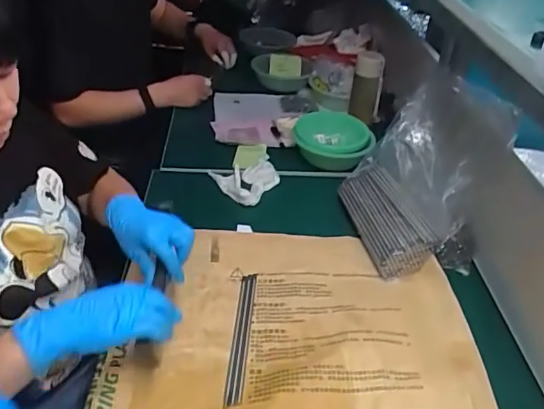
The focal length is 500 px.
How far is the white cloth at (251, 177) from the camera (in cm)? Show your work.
Edge pixels: (221, 190), (279, 177)
True size ≈ 12.7 cm
Size in pixels = √((279 − 221)² + (190 − 177)²) = 59 px
Depth = focal length × true size / size in pixels = 500 × 12.7 / 59 = 107.6 cm
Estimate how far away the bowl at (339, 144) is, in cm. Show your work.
Edge pixels: (294, 139), (376, 139)
True size ≈ 18.8 cm
Size in pixels = 376 − 294 = 82 px
Depth = focal length × true size / size in pixels = 500 × 18.8 / 82 = 114.6 cm
